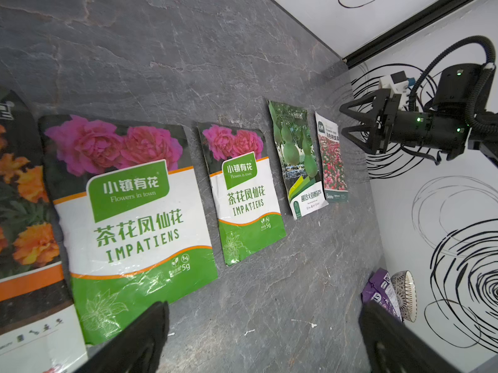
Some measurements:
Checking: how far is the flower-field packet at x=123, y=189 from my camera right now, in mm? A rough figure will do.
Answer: 161 millimeters
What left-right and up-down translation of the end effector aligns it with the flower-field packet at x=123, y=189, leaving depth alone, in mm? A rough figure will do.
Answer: 108 millimeters left, 14 millimeters up
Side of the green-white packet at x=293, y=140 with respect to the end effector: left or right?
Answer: right
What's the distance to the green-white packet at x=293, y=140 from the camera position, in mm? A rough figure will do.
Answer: 352 millimeters
